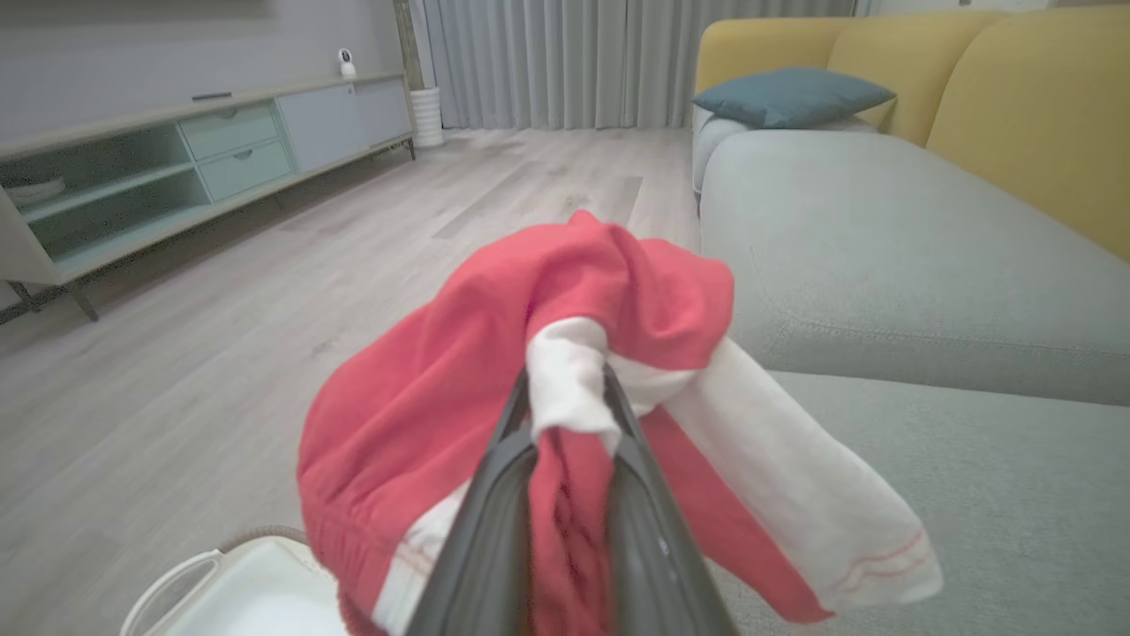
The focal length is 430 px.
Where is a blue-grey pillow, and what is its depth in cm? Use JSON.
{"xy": [790, 98], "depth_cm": 133.2}
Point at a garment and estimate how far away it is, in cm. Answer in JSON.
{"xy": [575, 297], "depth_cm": 9.5}
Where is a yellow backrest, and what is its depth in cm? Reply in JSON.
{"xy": [1034, 111], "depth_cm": 81.8}
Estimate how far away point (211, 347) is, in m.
1.102
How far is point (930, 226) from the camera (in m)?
0.613
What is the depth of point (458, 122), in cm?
366.9
